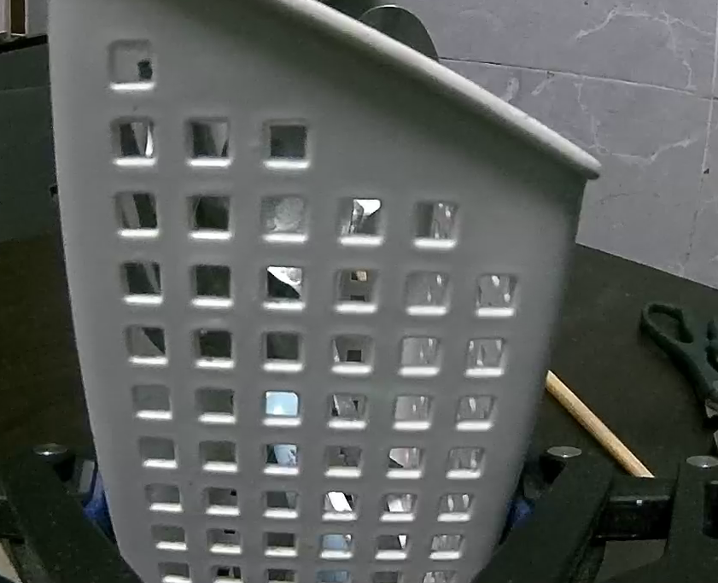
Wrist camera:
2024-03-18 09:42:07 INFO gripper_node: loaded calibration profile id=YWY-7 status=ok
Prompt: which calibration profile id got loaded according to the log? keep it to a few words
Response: profile YWY-7

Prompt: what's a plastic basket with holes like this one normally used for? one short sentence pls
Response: it's normally used for holding and organizing small items.

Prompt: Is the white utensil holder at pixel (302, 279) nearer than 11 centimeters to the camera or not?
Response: Yes.

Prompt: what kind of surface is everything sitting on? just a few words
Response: a dark tabletop

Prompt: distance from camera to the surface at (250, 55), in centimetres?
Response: 7.7

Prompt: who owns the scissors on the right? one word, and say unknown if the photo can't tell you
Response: unknown

